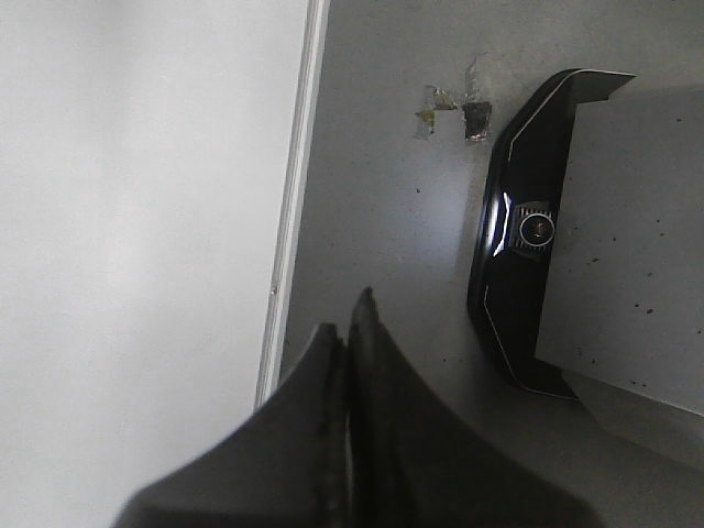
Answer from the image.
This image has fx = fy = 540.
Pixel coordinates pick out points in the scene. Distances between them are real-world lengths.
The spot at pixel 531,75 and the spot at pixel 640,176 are 0.414 m apart.
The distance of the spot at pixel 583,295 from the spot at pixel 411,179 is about 0.395 m.
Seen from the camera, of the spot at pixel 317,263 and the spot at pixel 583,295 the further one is the spot at pixel 317,263.
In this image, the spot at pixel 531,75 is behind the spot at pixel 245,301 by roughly 0.635 m.
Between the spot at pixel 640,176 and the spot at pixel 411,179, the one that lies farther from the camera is the spot at pixel 411,179.
